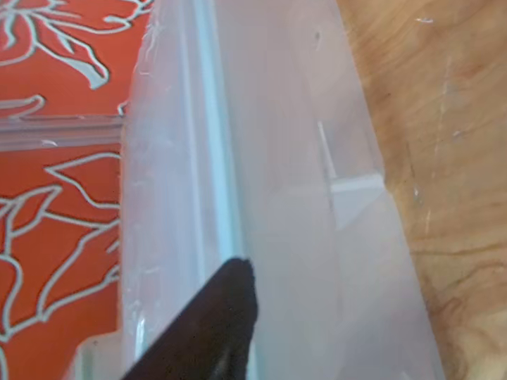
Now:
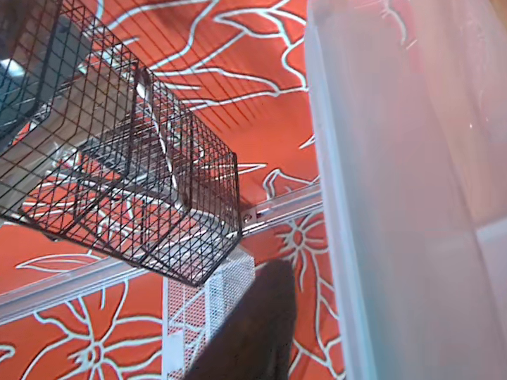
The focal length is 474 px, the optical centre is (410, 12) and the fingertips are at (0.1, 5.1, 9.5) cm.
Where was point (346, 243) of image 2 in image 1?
[221, 169]
